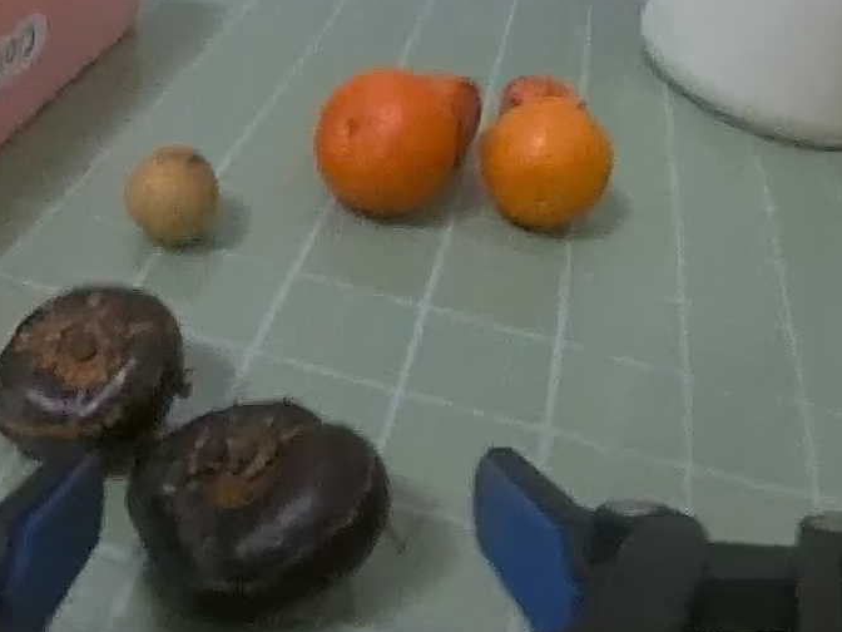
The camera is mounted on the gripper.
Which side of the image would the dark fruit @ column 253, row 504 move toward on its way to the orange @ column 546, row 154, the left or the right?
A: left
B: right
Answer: B
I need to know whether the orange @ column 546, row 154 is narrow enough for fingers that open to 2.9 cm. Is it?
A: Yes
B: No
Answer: B
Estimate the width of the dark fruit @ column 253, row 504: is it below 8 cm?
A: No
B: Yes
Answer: B
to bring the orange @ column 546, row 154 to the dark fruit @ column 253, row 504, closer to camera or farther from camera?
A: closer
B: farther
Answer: A
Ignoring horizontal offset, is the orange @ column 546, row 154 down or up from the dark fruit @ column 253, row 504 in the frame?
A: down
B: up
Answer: B
